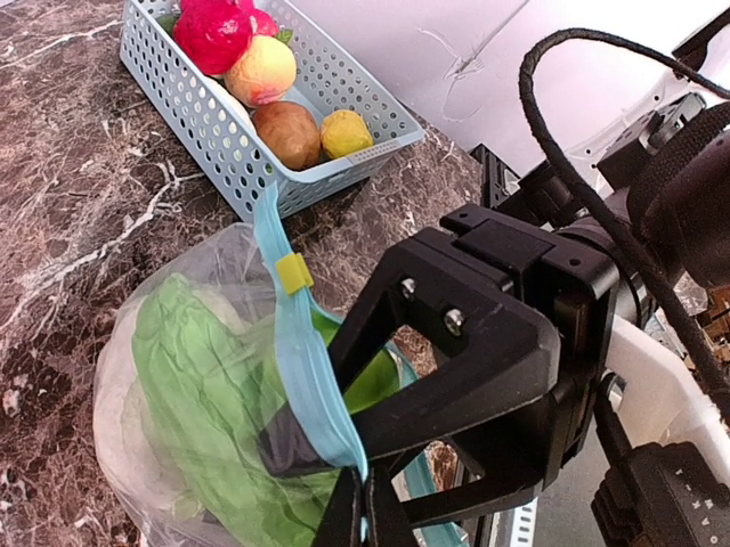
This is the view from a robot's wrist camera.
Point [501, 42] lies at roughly 541 mm from the camera.
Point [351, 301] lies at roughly 342 mm from the camera.
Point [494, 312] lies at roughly 91 mm from the camera.
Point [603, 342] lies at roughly 98 mm from the camera.
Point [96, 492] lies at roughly 169 mm from the camera.
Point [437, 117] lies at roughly 675 mm from the camera.
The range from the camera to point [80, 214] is 241 mm.
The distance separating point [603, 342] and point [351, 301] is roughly 255 mm.
